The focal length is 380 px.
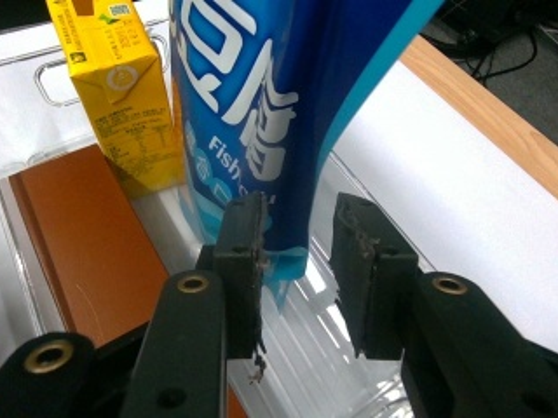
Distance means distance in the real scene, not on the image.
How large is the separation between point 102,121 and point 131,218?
0.052 m

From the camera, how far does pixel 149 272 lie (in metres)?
0.171

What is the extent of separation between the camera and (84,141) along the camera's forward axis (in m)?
0.274

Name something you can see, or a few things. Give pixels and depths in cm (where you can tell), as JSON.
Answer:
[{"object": "yellow drink carton", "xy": [119, 86], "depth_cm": 17.7}, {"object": "brown biscuit box", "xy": [88, 235], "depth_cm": 17.7}, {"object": "tall blue snack bag", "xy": [267, 96]}]

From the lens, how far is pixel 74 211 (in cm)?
18.2

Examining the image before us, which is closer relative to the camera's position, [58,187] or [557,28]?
[58,187]

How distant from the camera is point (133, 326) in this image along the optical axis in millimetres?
158

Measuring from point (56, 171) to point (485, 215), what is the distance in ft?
0.939

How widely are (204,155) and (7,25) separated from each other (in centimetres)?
144.2

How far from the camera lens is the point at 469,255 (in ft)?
0.879

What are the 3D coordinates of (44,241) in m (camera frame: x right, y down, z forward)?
(-0.111, 0.015, 0.173)

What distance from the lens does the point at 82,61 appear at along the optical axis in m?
0.164

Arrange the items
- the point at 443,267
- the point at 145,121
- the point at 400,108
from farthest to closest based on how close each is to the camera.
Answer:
the point at 400,108 → the point at 443,267 → the point at 145,121

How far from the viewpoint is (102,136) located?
0.196m

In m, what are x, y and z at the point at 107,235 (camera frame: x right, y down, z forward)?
(-0.083, 0.013, 0.178)

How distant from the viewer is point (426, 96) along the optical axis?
347 mm

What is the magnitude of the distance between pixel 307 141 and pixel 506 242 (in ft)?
0.759
